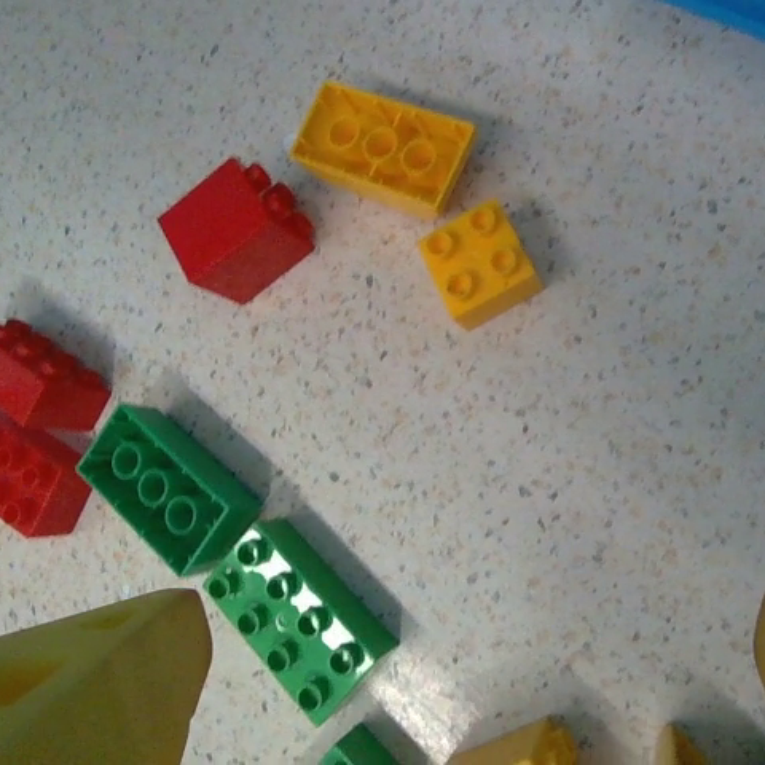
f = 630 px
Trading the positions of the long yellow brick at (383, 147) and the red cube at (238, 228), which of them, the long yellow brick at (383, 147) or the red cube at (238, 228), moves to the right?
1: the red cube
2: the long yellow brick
1
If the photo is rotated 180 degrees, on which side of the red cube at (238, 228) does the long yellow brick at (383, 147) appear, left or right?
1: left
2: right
1
